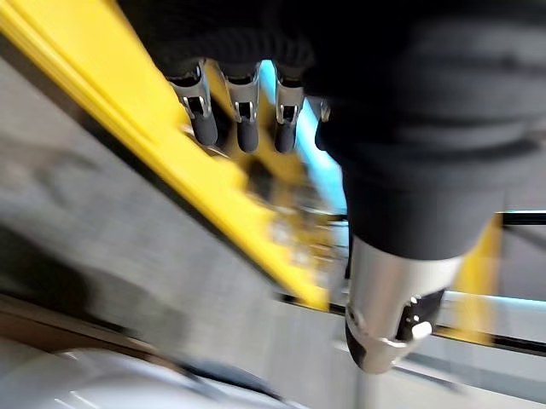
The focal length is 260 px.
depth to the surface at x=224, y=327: 81.8cm.
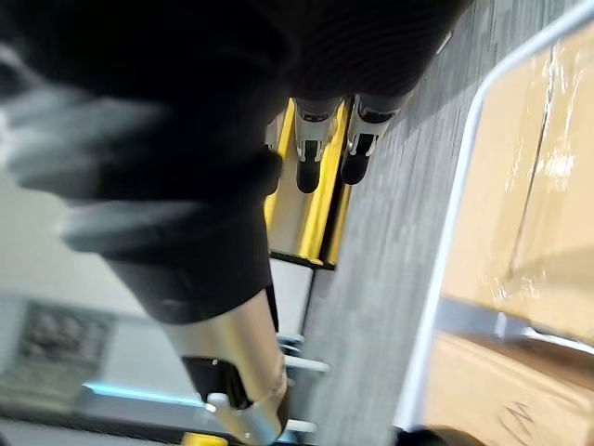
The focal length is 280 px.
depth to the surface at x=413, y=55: 6.3cm.
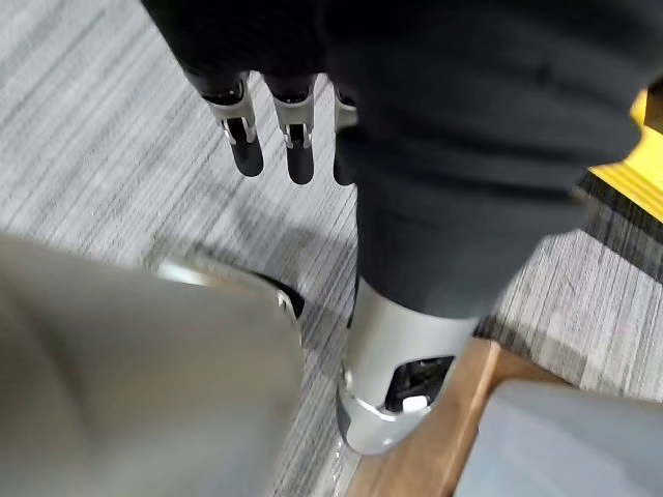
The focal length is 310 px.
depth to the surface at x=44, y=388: 10.6cm.
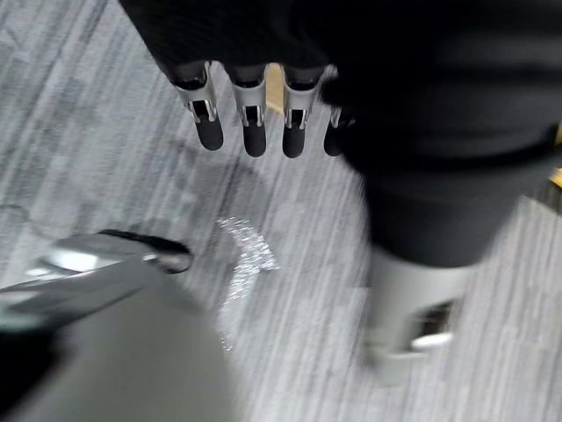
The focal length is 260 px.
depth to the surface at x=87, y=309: 16.6cm.
